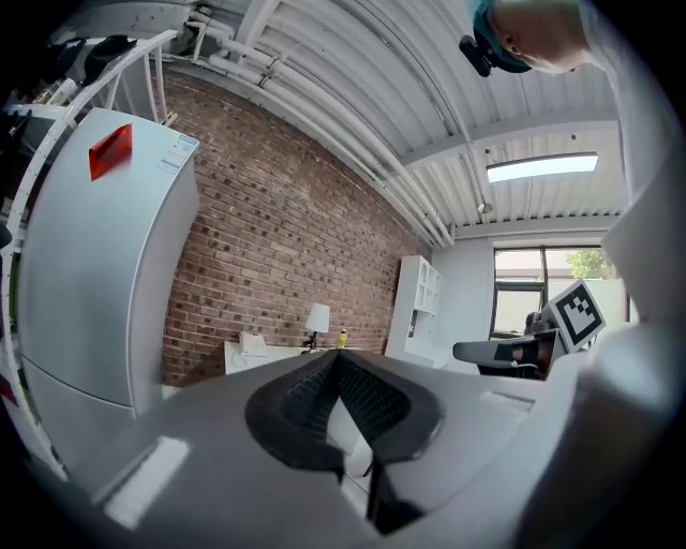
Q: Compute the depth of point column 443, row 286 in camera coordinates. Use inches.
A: 118.2 inches
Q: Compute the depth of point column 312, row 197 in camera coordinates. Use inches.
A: 50.7 inches
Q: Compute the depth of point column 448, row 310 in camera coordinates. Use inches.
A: 111.0 inches
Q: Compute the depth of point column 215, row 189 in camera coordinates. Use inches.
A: 31.5 inches
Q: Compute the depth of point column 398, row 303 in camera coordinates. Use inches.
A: 80.7 inches
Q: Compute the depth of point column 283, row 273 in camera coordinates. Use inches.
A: 45.1 inches
